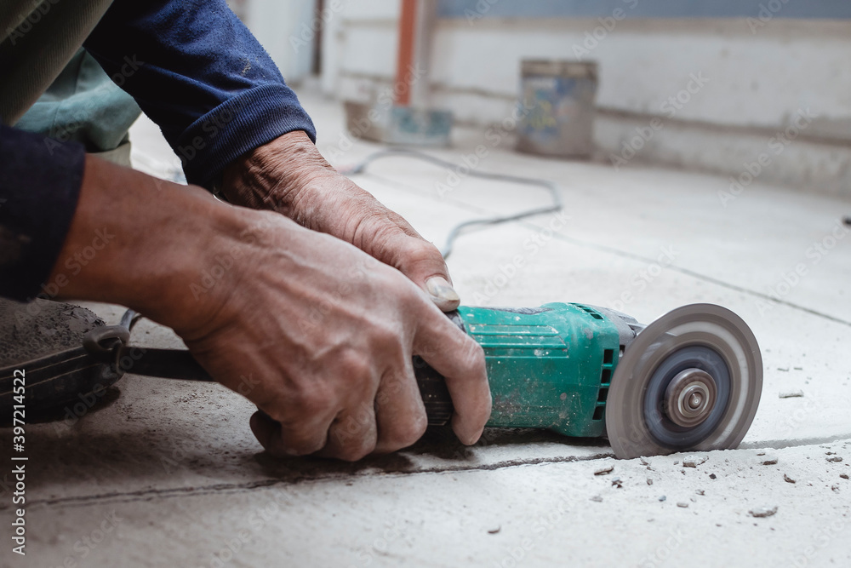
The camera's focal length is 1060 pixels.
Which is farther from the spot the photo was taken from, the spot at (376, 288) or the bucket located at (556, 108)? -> bucket located at (556, 108)
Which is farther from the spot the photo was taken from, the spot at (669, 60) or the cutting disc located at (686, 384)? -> spot at (669, 60)
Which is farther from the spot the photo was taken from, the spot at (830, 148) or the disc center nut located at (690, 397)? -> spot at (830, 148)
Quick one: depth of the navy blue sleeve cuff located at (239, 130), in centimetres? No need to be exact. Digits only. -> 75
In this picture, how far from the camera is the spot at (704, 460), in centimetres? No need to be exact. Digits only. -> 67
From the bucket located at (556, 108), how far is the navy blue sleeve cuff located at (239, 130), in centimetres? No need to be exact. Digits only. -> 137
